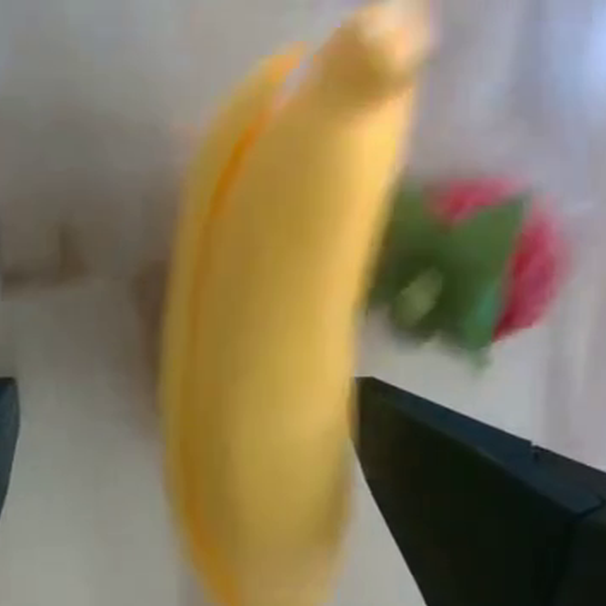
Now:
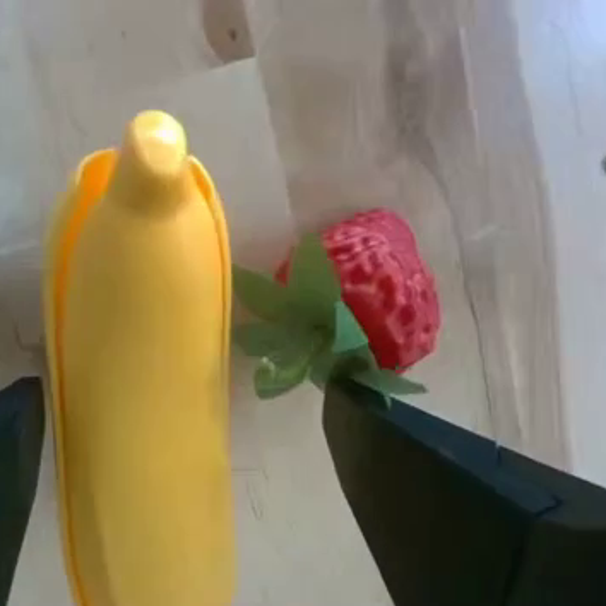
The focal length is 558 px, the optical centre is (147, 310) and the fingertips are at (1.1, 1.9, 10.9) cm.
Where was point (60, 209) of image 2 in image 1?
[237, 106]
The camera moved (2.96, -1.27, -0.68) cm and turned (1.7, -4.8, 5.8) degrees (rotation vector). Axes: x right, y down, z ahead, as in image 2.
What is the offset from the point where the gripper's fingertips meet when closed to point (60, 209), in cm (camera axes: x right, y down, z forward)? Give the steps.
Match in image 1: (237, 106)
Lens distortion: small
Without the rotation = (237, 106) rotated by (-1.7, 4.8, -5.8) degrees = (264, 111)
Shift in x = 264 − 60 = 204 px
Pixels from centre = 264 − 147 = 117 px
Depth = (focal length × move right − pixels from centre × move ahead) ÷ shift = (558 × 2.96 − 117 × (-0.68)) ÷ 204 = (1651.68 − (-79.56)) ÷ 204 = 1731.24 ÷ 204 = 8.5 cm
Right of the camera = (x − centre x) × depth ÷ focal length = (60 − 147) × 8.5 ÷ 558 = -1.3 cm
Down from the camera = (y − centre y) × depth ÷ focal length = (209 − 310) × 8.5 ÷ 558 = -1.5 cm
Offset = (right, down, depth) − fingertips = (-1.3, -1.5, 8.5) − (1.1, 1.9, 10.9) = (-2.4, -3.4, -2.4) cm
Is that point where the fingertips would close? no
